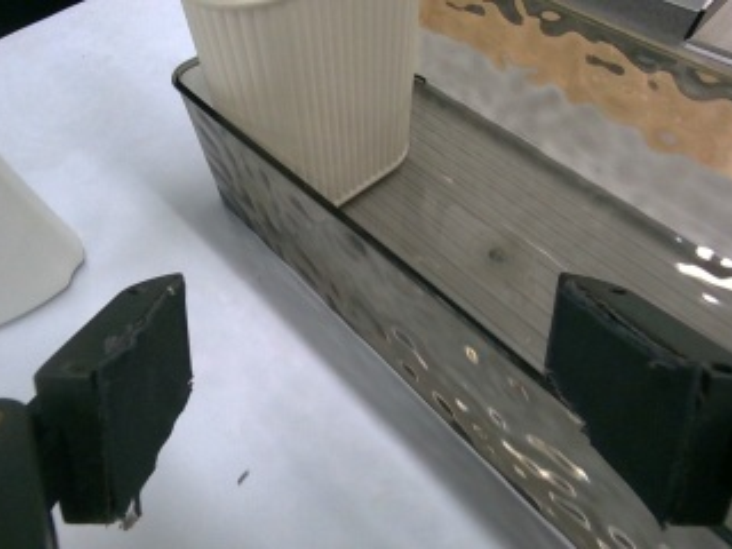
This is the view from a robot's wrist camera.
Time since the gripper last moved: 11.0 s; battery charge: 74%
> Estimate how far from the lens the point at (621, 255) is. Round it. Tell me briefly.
Roughly 24 cm from the viewpoint.
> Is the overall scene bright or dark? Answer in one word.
Bright
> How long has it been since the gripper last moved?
It has been 11.0 s since the gripper last moved.
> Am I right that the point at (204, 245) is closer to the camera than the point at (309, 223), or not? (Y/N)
N
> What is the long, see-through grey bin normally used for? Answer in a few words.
Storing and organising small items
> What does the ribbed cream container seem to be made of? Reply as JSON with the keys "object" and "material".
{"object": "ribbed cream container", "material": "plastic"}
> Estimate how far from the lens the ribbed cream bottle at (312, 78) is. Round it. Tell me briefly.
Estimated at 18 cm.
